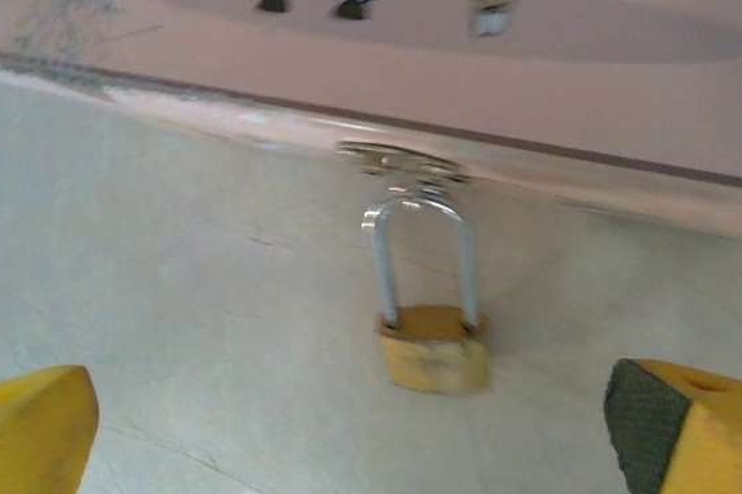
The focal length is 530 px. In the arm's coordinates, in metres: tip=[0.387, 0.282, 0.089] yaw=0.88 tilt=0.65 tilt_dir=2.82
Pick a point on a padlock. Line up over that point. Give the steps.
Padlock: pixel (435, 347)
Going straight down, the gripper lands at: (403, 349)
Gap right in the image: about 0.009 m
Gap up in the image: about 0.001 m
Image right, in the arm's axes = (cos(yaw), sin(yaw)) = (cos(0.88), sin(0.88)) = (0.637, 0.771)
Image up, in the arm's axes = (-sin(yaw), cos(yaw)) = (-0.771, 0.637)
Move = gap right * image right + gap up * image up = 0.009 * (0.637, 0.771) + 0.001 * (-0.771, 0.637) = (0.005, 0.008) m
Goal = tip + move = (0.387, 0.282) + (0.005, 0.008) = (0.392, 0.290) m
Length of the move = sqrt(0.005^2 + 0.008^2) = 0.009 m
Lined up already (within 0.02 m)? 0.009 < 0.02, so yes
